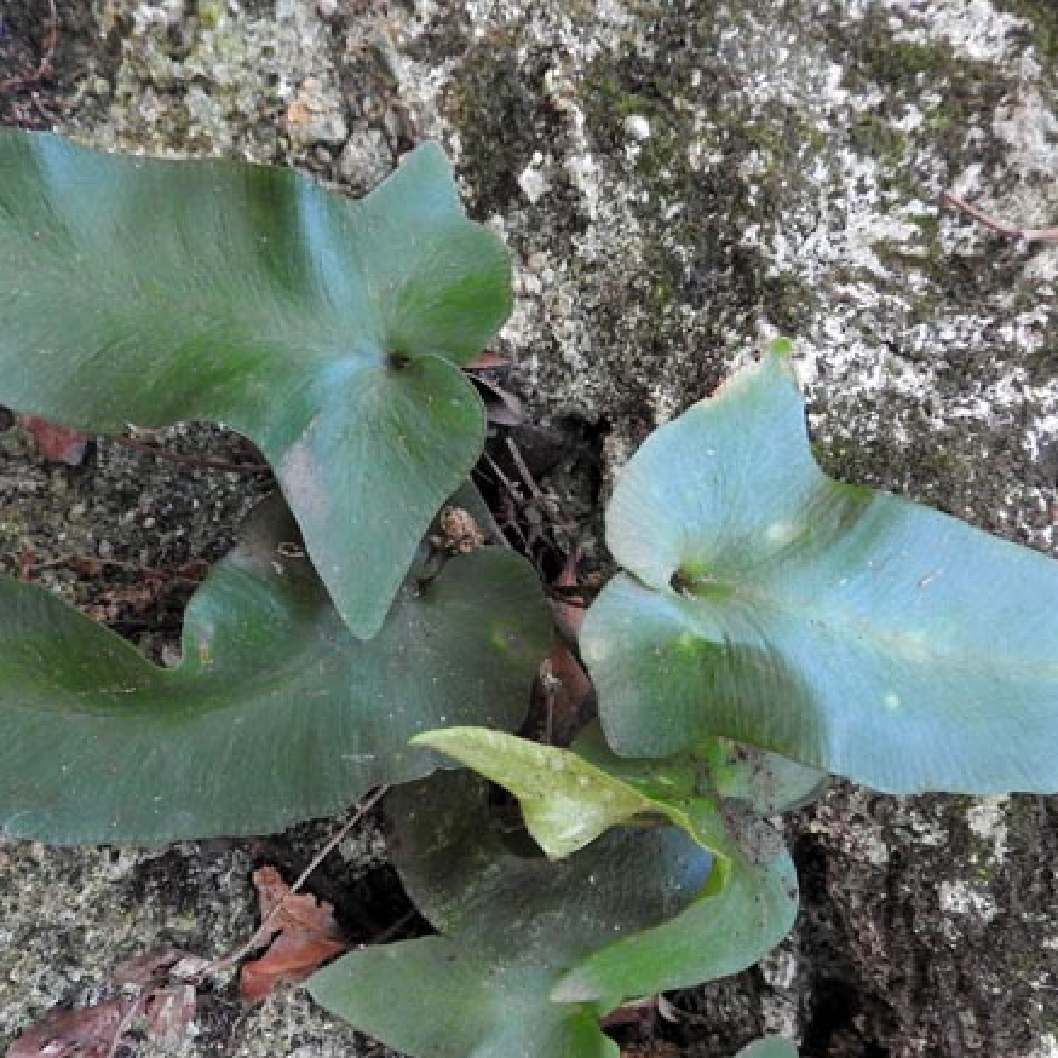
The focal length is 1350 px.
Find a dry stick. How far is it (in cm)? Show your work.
Location: (296, 884)
Endpoints: (207, 974), (386, 785)
Apparent size = √((386 − 207)² + (974 − 785)²) = 260 px
Real size ≈ 3.2 cm
Distance from the camera = focal length × real size ÷ apparent size = 1350 × 3.2 ÷ 260 = 16.6 cm
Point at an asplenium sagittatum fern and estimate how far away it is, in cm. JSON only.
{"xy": [386, 618], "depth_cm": 14.6}
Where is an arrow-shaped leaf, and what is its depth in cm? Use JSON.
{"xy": [102, 703], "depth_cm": 13.6}
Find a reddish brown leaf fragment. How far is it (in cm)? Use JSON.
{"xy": [90, 1049], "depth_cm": 15.2}
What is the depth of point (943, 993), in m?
0.164
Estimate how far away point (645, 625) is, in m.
0.134
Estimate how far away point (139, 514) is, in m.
0.162
